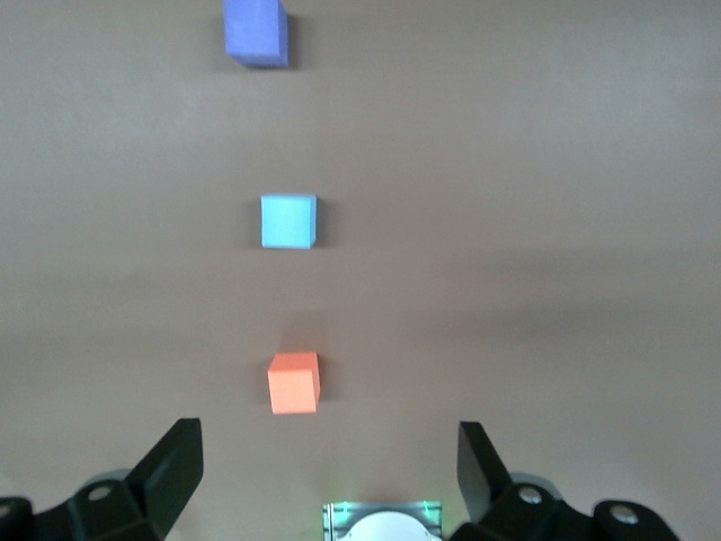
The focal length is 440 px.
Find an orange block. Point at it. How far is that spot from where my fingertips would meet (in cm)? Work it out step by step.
Where the fingertips would meet: at (334, 431), depth ≈ 16.4 cm
Orange block: at (294, 382), depth ≈ 59.0 cm
Ahead = object depth - fingertip depth = 59.0 - 16.4 = 42.6 cm
Right of the fingertips ≈ -8.2 cm
Down from the fingertips ≈ 9.0 cm
Total distance = sqrt(ahead^2 + right^2 + down^2) = sqrt(42.6^2 + (-8.2)^2 + 9.0^2) = 44.3 cm
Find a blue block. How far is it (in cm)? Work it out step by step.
Position in the image: (290, 221)
Edges: (288, 195), (288, 248)
Apparent size = 248 - 195 = 53 px
Actual size ≈ 6.4 cm
Distance = focal length * actual size / apparent size = 440 * 6.4 / 53 = 53.1 cm
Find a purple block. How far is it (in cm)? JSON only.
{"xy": [257, 29], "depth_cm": 47.9}
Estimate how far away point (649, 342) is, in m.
0.639
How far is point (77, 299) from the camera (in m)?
0.617
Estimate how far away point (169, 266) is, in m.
0.607
